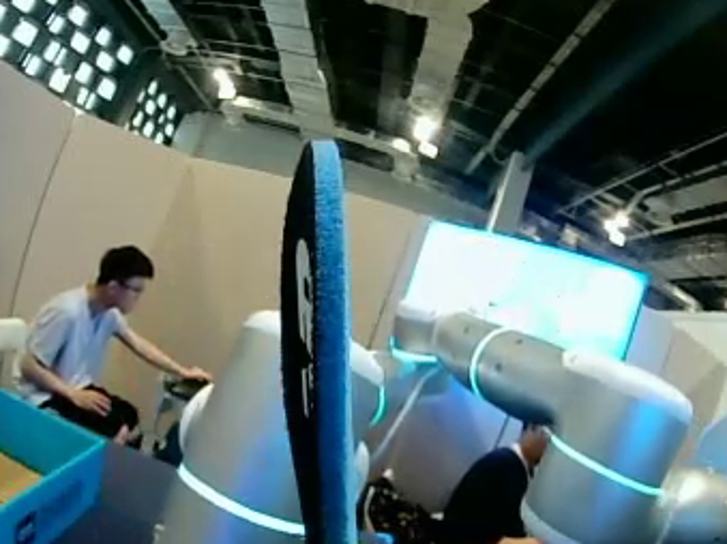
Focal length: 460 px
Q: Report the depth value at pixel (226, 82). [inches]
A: About 237.3 in.
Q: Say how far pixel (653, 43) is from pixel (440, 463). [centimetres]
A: I'd say 367.6 cm.
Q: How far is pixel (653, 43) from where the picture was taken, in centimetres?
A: Approximately 287.4 cm.
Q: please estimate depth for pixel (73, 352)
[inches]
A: Looks like 63.7 in.
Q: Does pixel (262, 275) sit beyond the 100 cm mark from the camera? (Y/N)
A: Y.
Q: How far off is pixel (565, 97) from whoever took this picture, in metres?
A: Pixel (565, 97) sits about 4.374 m away.
